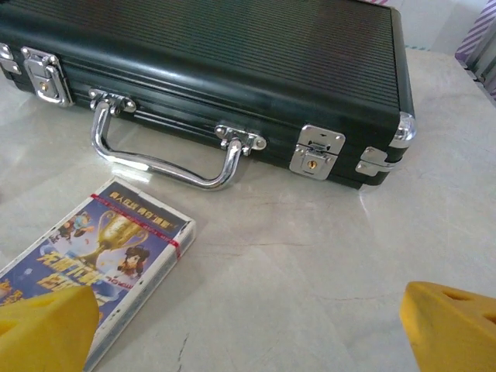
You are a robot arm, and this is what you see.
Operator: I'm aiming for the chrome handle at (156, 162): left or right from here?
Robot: Left, no doubt.
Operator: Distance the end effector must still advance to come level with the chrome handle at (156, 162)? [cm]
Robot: 12.3 cm along the approach axis.
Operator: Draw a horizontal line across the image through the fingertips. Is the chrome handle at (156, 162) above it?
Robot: Yes.
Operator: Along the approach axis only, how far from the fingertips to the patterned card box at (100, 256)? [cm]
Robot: 5.1 cm.
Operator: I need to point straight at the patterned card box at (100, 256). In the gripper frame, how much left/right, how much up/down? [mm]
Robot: It's 73 mm left and 25 mm down.
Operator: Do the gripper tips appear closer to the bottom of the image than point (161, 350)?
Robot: No.
